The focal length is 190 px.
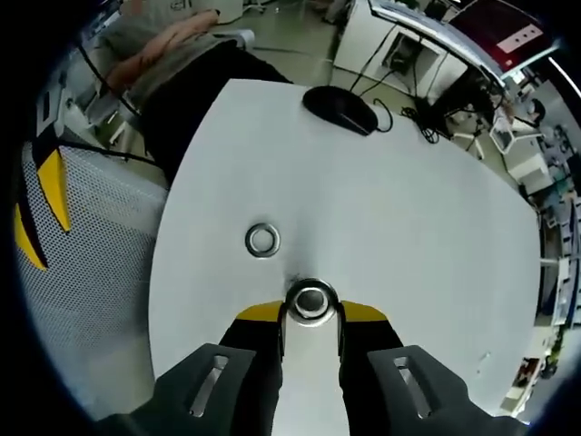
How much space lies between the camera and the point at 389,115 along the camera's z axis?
26.6 cm

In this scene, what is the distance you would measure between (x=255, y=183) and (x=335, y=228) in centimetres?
10.2

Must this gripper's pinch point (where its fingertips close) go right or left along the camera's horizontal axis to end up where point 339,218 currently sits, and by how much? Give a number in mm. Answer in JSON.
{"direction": "right", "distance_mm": 28}

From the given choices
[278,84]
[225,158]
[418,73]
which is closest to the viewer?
[225,158]

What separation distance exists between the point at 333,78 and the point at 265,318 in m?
1.847

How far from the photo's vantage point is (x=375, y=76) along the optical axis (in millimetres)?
1421

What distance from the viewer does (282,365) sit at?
6.46 inches

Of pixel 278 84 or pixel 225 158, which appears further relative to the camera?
pixel 278 84

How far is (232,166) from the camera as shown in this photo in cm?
21.0

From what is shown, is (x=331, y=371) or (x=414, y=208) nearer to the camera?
(x=331, y=371)

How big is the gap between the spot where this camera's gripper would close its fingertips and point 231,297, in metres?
0.102

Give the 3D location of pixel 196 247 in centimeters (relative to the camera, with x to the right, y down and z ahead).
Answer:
(-11.6, 3.1, 18.3)

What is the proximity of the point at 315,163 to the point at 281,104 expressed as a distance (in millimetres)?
113

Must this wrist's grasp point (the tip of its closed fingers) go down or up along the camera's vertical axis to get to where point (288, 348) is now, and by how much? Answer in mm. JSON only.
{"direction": "down", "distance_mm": 82}

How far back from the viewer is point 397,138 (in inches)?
10.19

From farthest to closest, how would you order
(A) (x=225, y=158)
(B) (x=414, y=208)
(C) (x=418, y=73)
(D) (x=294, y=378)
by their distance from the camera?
(C) (x=418, y=73)
(B) (x=414, y=208)
(A) (x=225, y=158)
(D) (x=294, y=378)

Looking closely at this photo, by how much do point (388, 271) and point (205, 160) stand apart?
0.259 metres

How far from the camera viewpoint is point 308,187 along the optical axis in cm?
21.6

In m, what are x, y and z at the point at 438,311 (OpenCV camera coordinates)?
(0.191, 0.132, 0.203)

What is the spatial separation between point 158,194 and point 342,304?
0.229 m

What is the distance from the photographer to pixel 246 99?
238 millimetres

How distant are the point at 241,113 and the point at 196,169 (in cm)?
10.2

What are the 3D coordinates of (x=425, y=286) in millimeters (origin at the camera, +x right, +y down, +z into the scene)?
(161, 90, 208)

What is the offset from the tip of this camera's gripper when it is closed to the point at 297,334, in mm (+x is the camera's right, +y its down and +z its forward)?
(-19, 66, 48)

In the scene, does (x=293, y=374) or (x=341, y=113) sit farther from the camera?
(x=341, y=113)

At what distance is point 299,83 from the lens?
4.248 feet

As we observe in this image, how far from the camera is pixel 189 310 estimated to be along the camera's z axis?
6.47 inches
